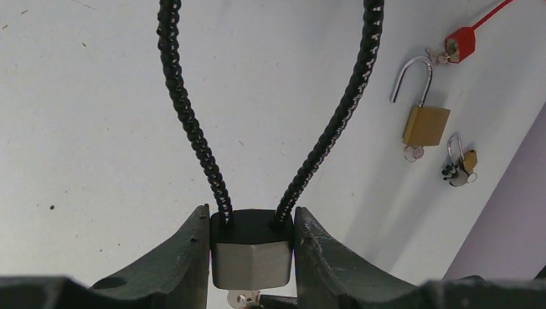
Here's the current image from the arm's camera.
[request] How much distance lies between the open shackle near <430, 74> and the key near <251, 300>, point to point?
[reply] I'd say 38.4 centimetres.
[request] Determine whether the open shackle near <430, 74> is positioned at a distance of less than 21 centimetres from the camera. Yes or no?
[reply] no
[request] the depth at the key near <251, 300>?
[reply] It's about 18.6 centimetres away.
[request] Depth of the surface at <346, 164> from the viewer?
[reply] About 44.7 centimetres from the camera.
[request] Depth of the surface at <196, 33> from the viewer?
[reply] Roughly 29.7 centimetres from the viewpoint.
[request] Depth reading at the surface at <84, 255>?
[reply] Estimated at 31.6 centimetres.
[request] Give me the range from the camera to the surface at <101, 74>.
[reply] About 27.1 centimetres from the camera.
